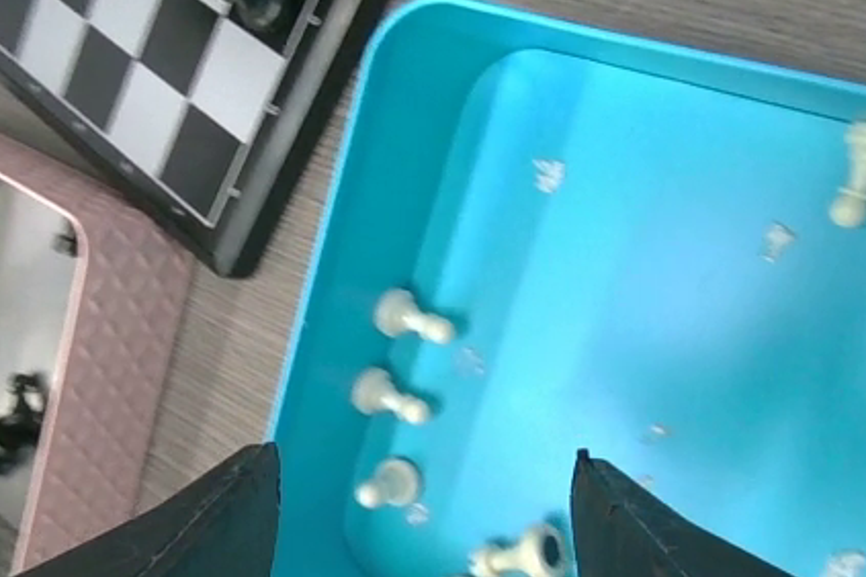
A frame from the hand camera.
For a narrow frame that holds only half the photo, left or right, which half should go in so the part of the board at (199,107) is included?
left

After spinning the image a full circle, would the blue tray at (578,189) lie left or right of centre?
right

